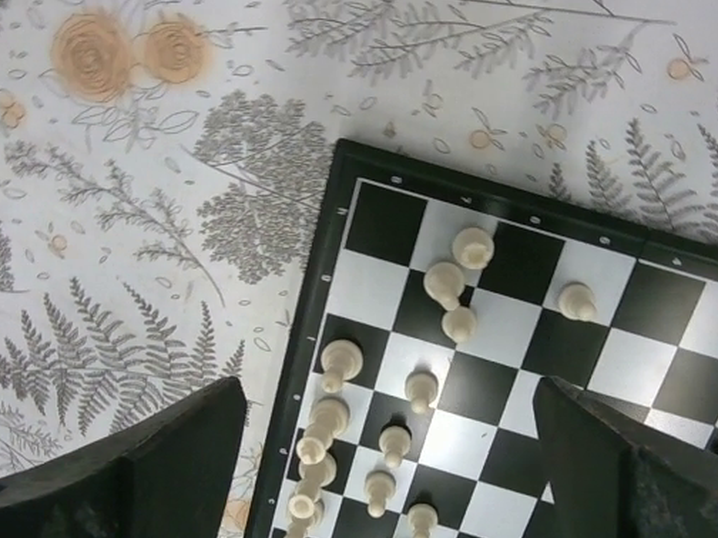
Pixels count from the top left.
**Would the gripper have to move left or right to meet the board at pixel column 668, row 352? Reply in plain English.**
Relative to my fingers, the board is on my right.

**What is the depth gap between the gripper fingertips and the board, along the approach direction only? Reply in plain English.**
Projected onto the approach axis, the distance from the fingertips to the board comes to 0.071 metres.

